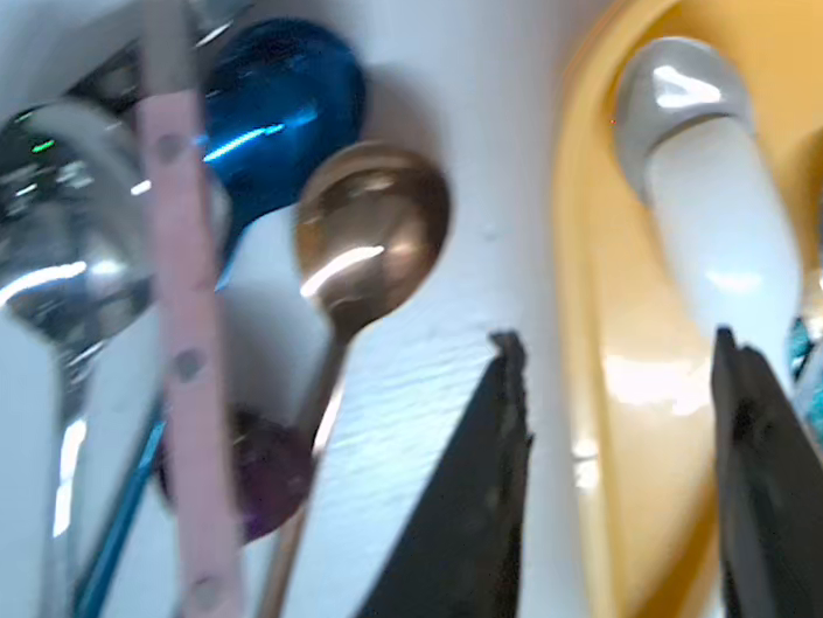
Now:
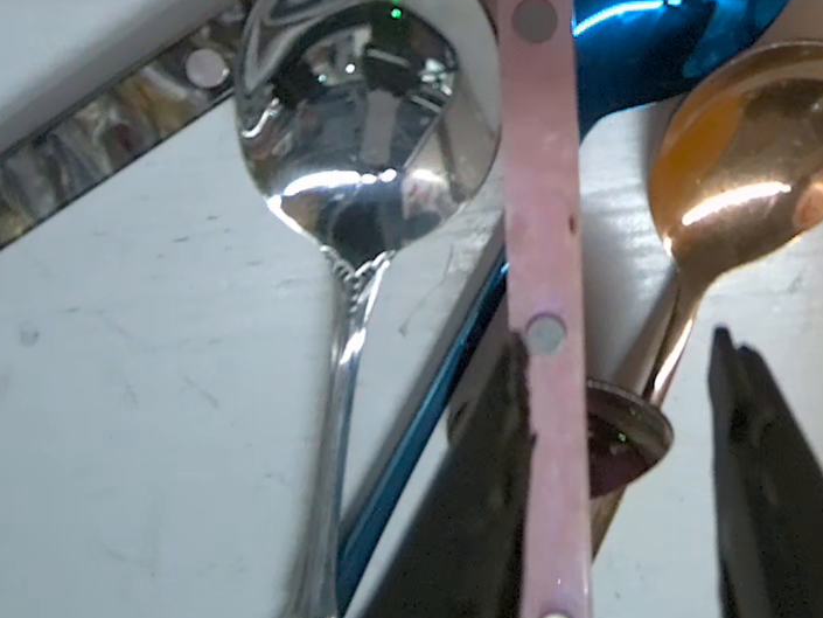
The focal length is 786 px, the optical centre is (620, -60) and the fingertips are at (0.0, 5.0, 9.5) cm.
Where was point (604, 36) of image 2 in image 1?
[231, 161]
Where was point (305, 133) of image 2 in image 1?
[11, 246]
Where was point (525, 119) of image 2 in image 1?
[163, 218]
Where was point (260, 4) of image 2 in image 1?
out of view
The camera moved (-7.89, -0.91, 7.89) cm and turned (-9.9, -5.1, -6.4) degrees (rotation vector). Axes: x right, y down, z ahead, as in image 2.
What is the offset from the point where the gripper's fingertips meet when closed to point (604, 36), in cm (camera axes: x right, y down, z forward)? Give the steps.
In image 1: (231, 161)
Lens distortion: small
Without the rotation = (231, 161) rotated by (9.9, 5.1, 6.4) degrees = (311, -23)
Shift in x = 311 - 604 = -293 px
Pixels from centre = 311 - 620 = -309 px
Depth = (focal length × move right - pixels from centre × move ahead) / shift = (786 × (-7.89) - (-309) × 7.89) / (-293) = (-6201.54 - (-2438.01)) / (-293) = -3763.53 / (-293) = 12.8 cm
Right of the camera = (x - centre x) × depth / focal length = (604 - 620) × 12.8 / 786 = -0.3 cm
Down from the camera = (y - centre y) × depth / focal length = (36 - (-60)) × 12.8 / 786 = 1.6 cm
Offset = (right, down, depth) - fingertips = (-0.3, 1.6, 12.8) - (0.0, 5.0, 9.5) = (-0.3, -3.4, 3.3) cm
Would closing now pinch that exact spot? no
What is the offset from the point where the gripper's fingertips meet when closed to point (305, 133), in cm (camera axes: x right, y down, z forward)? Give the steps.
In image 1: (11, 246)
Lens distortion: small
Without the rotation = (11, 246) rotated by (9.9, 5.1, 6.4) degrees = (118, 27)
Shift in x = 118 - 305 = -187 px
Pixels from centre = 118 - 620 = -502 px
Depth = (focal length × move right - pixels from centre × move ahead) / shift = (786 × (-7.89) - (-502) × 7.89) / (-187) = (-6201.54 - (-3960.78)) / (-187) = -2240.76 / (-187) = 12.0 cm
Right of the camera = (x - centre x) × depth / focal length = (305 - 620) × 12.0 / 786 = -4.8 cm
Down from the camera = (y - centre y) × depth / focal length = (133 - (-60)) × 12.0 / 786 = 2.9 cm
Offset = (right, down, depth) - fingertips = (-4.8, 2.9, 12.0) - (0.0, 5.0, 9.5) = (-4.8, -2.1, 2.5) cm
Would closing now pinch that exact spot? no
